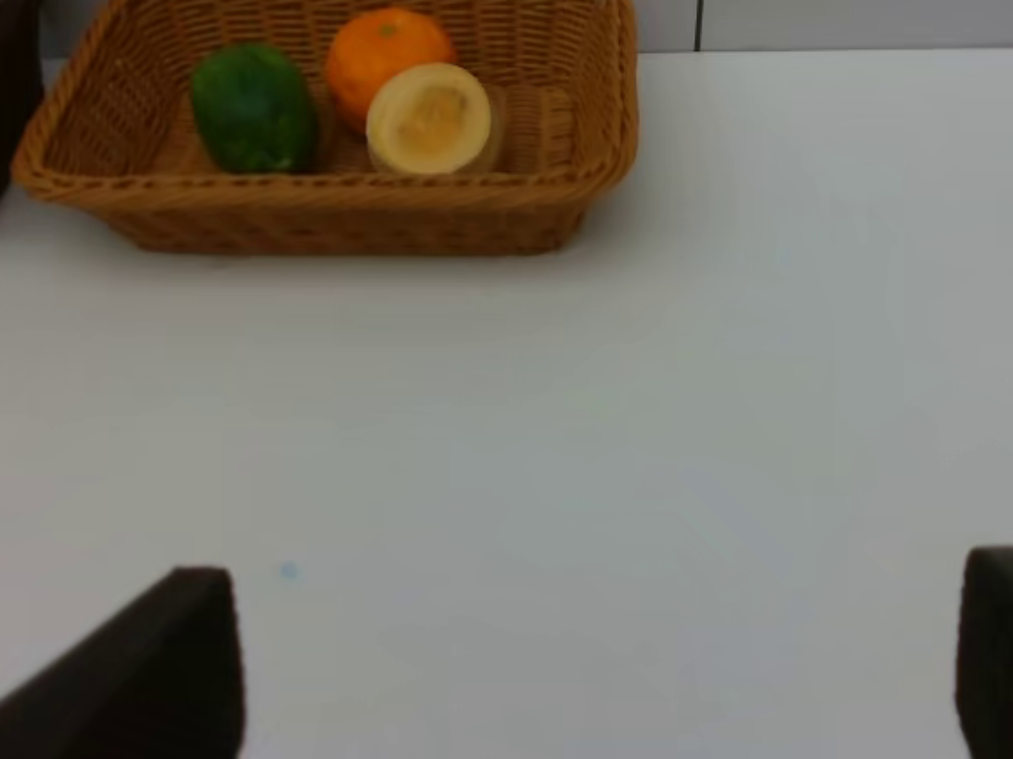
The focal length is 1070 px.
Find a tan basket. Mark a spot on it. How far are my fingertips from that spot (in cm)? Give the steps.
Where the fingertips would meet: pixel (603, 614), depth: about 12.0 cm
Tan basket: pixel (349, 221), depth: about 50.1 cm
Ahead = object depth - fingertip depth = 50.1 - 12.0 = 38.1 cm
Right of the fingertips: about -10.4 cm
Down from the fingertips: about -8.6 cm
Distance = sqrt(ahead^2 + right^2 + down^2) = sqrt(38.1^2 + (-10.4)^2 + (-8.6)^2) = 40.4 cm
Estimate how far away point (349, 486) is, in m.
0.438
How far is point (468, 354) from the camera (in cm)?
48.6
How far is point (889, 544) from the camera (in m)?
0.409
